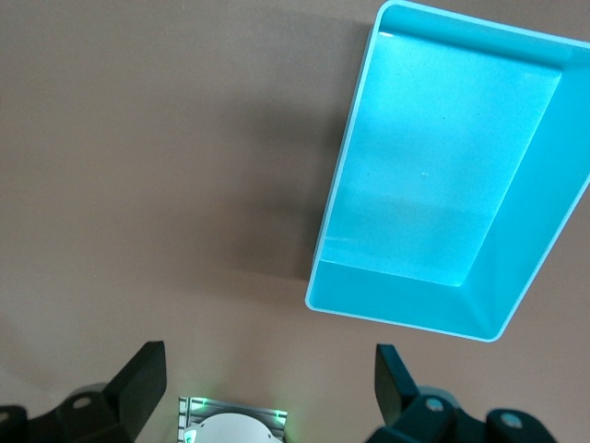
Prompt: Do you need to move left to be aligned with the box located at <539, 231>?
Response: No

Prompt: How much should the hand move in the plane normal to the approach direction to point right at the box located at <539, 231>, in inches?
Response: 11.0 inches right, then 1.0 inches up

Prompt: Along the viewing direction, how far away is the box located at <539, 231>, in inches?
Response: 15.3 inches

